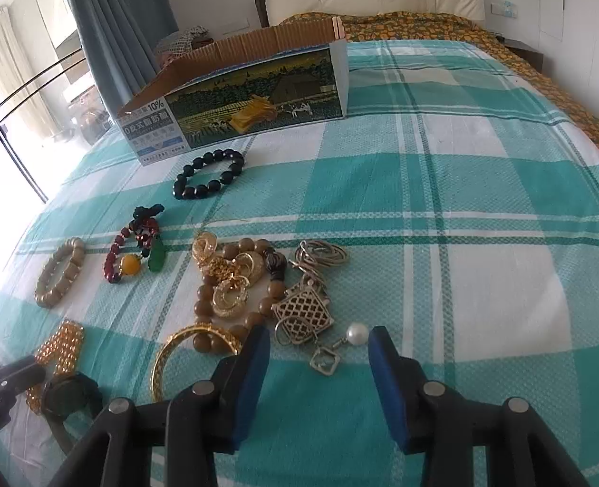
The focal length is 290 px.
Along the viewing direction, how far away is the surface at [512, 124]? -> 23.1 centimetres from the camera.
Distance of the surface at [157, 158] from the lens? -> Maybe 33.8 centimetres.
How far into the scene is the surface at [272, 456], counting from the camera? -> Roughly 11.2 centimetres.
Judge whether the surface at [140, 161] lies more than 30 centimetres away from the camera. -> yes
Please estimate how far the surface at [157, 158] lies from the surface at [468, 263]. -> I get 36.2 centimetres.
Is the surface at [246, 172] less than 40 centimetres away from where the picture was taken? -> yes
